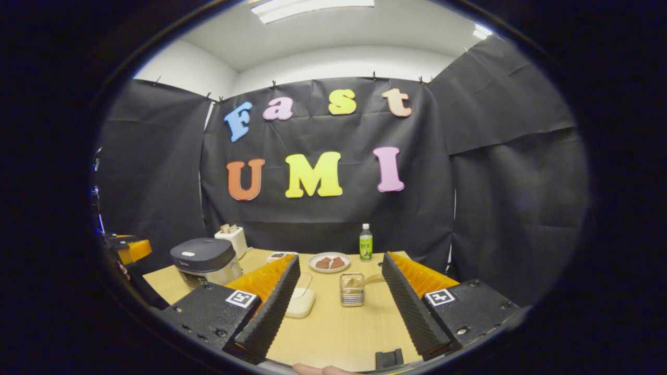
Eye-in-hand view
[INFO] point-to-point distance the bottle at (366, 246)–the plate at (329, 269): 8.4in
[INFO] lens-to-point (284, 97) distance: 41.4in
[INFO] depth reading for point (254, 194): 40.4in
[INFO] point (330, 97) distance to camera: 40.9in
[INFO] the plate at (329, 269) camera distance: 26.0in
